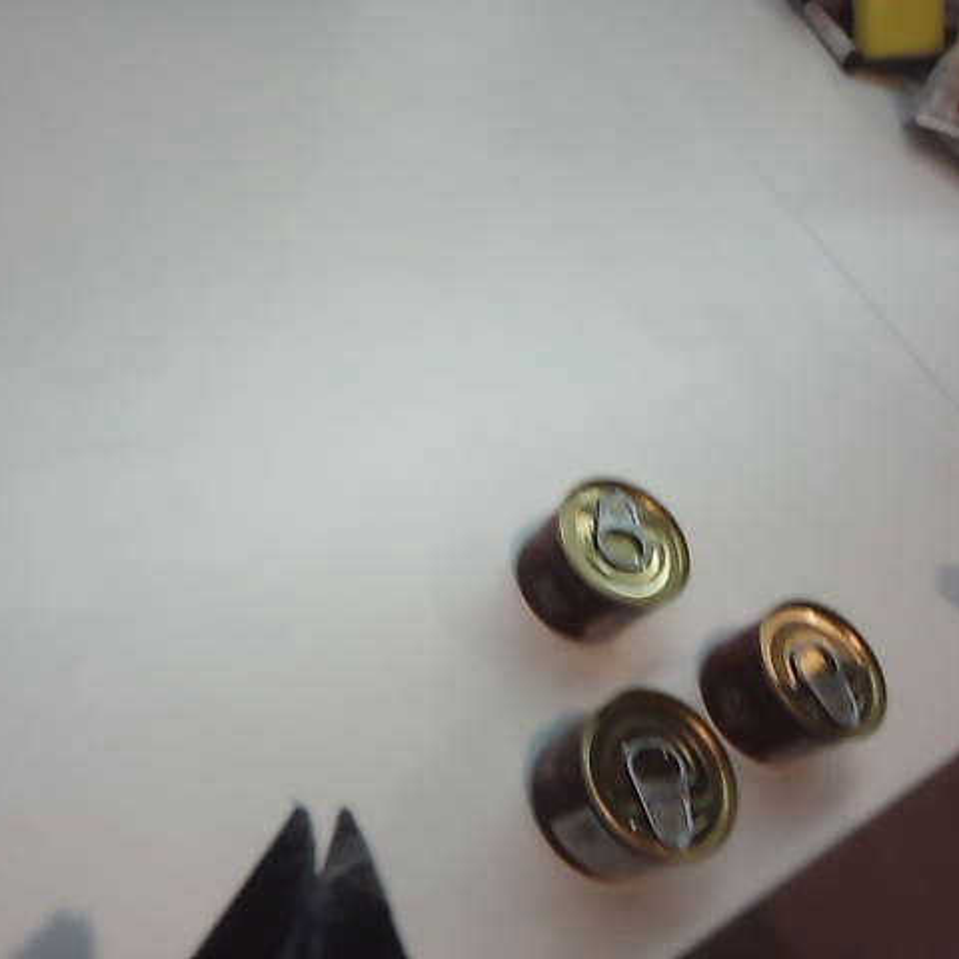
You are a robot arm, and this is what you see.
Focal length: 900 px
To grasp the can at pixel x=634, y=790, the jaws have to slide right.
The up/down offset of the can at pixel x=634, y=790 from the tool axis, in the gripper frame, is 136 millimeters down.
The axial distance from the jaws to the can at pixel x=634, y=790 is 132 millimeters.
